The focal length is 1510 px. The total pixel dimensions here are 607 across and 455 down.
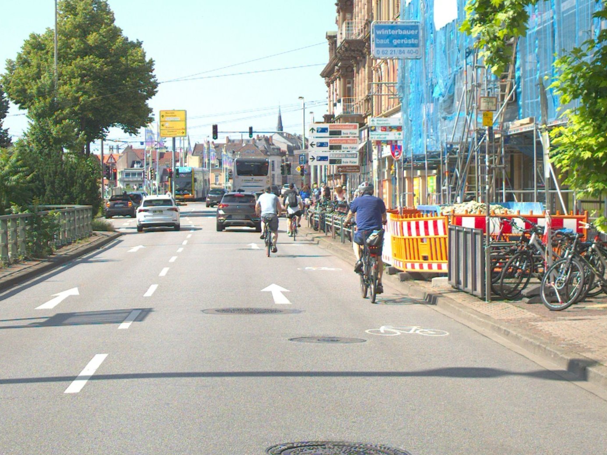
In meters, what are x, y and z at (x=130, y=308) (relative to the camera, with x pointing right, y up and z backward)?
(-2.37, -1.11, -20.59)

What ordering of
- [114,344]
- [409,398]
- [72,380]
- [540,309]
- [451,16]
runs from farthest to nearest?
[451,16] > [540,309] > [114,344] > [72,380] > [409,398]

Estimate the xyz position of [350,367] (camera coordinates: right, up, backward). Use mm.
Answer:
(422, -1245, -13523)

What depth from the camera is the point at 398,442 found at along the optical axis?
9.44m

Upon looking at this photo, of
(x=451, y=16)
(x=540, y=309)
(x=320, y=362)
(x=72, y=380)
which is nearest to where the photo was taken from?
(x=72, y=380)

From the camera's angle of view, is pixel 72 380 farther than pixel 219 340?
No

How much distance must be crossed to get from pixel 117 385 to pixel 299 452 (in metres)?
3.52

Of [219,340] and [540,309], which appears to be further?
[540,309]

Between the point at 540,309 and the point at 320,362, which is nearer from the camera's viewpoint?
the point at 320,362

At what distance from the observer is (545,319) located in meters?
17.7

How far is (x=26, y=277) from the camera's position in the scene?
28242mm

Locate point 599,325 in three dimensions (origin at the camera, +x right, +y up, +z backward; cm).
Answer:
(323, -106, -1656)

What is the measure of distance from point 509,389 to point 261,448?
3700 mm

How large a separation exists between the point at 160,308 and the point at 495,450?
1155 centimetres

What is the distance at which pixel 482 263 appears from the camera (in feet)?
72.7

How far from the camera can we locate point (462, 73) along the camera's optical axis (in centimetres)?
4020

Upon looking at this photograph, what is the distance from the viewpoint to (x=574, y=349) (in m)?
14.4

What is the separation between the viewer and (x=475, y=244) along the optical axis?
74.6ft

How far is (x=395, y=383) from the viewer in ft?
41.1

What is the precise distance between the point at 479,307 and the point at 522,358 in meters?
5.23

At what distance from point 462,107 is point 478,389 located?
28.7 metres

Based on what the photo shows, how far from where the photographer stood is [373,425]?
10.1 meters

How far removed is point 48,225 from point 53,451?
28.1 meters
